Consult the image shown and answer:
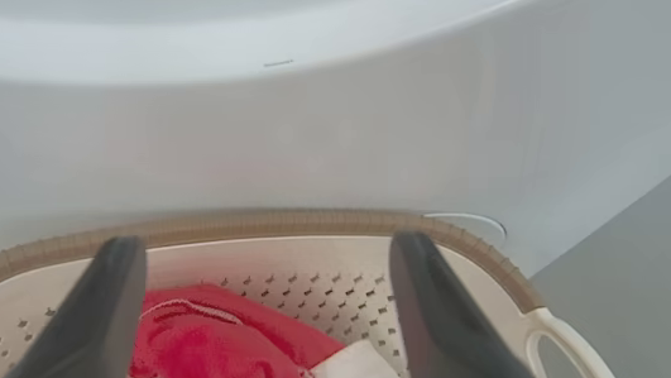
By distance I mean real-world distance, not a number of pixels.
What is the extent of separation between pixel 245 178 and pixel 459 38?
0.120m

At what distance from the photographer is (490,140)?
0.311 metres

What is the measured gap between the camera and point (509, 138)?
1.022 feet

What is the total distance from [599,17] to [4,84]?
22.8 centimetres

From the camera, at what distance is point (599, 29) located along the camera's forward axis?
25.5cm

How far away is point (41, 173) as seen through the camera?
267 millimetres

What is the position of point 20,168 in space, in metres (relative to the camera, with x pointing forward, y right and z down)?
(0.262, -0.140, -0.009)

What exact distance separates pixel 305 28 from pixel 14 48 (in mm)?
107

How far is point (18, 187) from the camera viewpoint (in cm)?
27.1

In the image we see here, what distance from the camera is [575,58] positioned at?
10.51 inches

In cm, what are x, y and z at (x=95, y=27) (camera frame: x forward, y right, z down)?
(21.8, -8.8, -5.9)

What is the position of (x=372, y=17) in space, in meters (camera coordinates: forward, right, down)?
(0.229, 0.013, -0.063)

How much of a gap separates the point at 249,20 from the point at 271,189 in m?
0.108

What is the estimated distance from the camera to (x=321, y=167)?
12.04 inches

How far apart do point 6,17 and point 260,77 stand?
0.096 metres

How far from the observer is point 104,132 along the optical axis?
0.828 ft

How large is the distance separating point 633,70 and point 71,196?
0.259m

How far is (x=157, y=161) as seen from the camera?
10.85 inches
